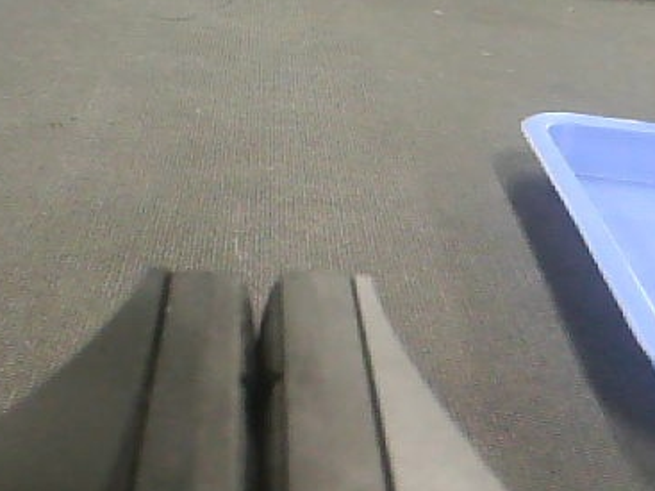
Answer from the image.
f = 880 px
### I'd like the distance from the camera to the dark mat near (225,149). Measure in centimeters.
51.0cm

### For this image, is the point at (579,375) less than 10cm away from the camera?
No

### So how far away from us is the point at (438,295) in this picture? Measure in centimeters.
40.7cm

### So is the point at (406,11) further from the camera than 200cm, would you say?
No

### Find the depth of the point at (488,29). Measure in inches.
31.6in

